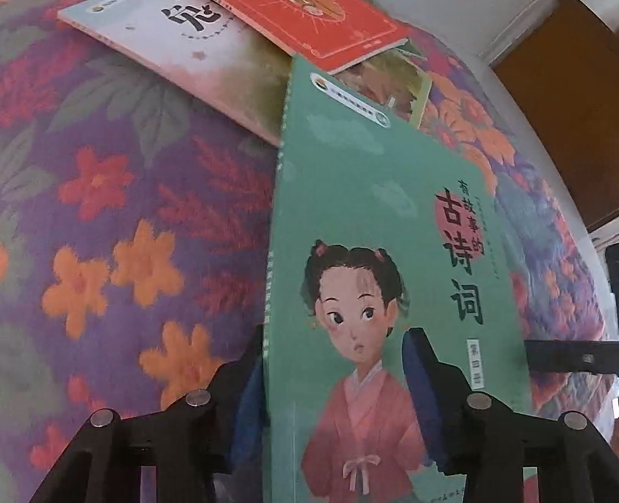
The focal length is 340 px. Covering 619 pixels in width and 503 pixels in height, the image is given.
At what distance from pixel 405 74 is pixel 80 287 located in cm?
25.4

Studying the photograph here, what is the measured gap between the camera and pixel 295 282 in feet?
0.392

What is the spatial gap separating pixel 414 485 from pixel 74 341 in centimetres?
14.1

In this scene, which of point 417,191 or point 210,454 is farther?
point 417,191

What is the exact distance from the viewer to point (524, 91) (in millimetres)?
457

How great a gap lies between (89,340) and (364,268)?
0.357 ft

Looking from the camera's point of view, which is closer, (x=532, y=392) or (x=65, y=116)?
(x=65, y=116)

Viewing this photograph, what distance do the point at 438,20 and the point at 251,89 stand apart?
447 mm

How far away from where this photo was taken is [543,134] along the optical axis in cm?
43.8

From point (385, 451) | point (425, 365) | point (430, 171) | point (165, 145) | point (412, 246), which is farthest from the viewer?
point (430, 171)

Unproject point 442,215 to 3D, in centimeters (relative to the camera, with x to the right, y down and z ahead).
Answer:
(7.6, -2.0, 18.0)

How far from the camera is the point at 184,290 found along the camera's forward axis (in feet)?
0.378

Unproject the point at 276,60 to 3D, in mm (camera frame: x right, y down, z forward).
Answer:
(-21, -111, 174)

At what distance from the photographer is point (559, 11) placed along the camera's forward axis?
1.153 ft

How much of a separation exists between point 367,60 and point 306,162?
5.23 inches

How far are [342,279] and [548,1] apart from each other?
0.646 m

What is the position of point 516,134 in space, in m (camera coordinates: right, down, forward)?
(0.274, -0.159, 0.369)

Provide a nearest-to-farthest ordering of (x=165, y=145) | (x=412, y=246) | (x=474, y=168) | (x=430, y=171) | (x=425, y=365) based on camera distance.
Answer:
(x=425, y=365) < (x=165, y=145) < (x=412, y=246) < (x=430, y=171) < (x=474, y=168)

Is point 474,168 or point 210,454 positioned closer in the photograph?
point 210,454

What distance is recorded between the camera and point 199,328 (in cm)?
11.2

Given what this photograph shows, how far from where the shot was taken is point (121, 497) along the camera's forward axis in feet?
0.165

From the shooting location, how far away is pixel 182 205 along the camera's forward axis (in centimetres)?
12.8

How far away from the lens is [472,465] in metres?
0.058
